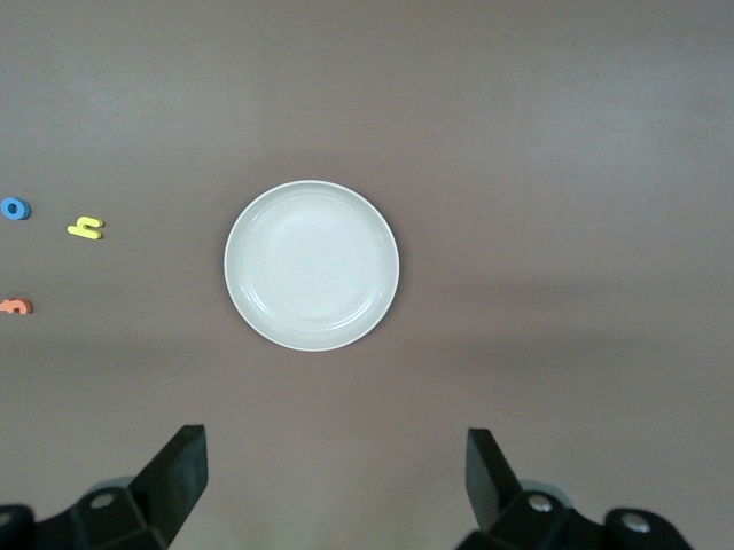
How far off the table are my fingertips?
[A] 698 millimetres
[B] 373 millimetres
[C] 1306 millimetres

[B] 373 millimetres

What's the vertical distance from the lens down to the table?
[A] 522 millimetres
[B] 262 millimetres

[A] 522 millimetres

